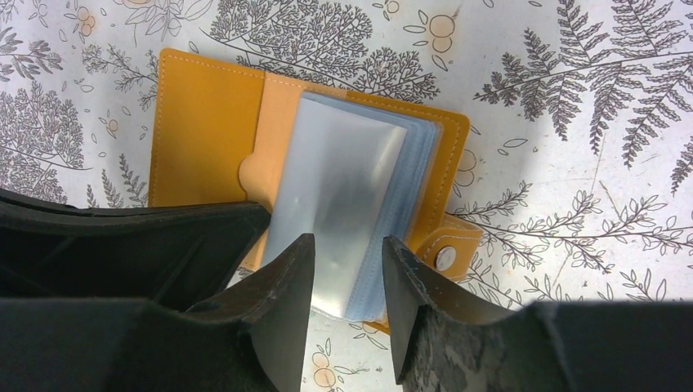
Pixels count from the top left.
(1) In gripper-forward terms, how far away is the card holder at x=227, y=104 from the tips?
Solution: 6.8 cm
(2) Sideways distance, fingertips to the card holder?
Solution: Left: 6.0 cm
